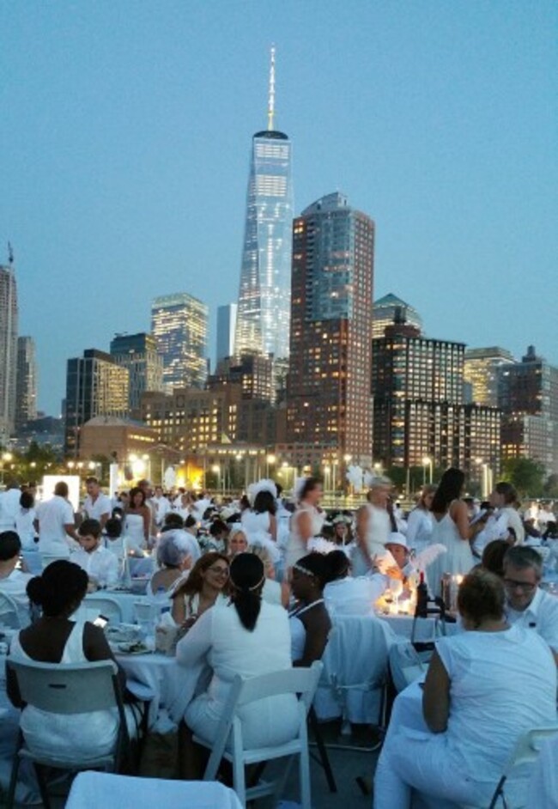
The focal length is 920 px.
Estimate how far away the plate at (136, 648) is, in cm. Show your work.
Opposite edges: (118, 646), (153, 648)
True size ≈ 20.7 cm
Apparent size = √((153 - 118)² + (648 - 646)²) = 35 px
Depth = focal length × true size / apparent size = 920 × 20.7 / 35 = 544.1 cm
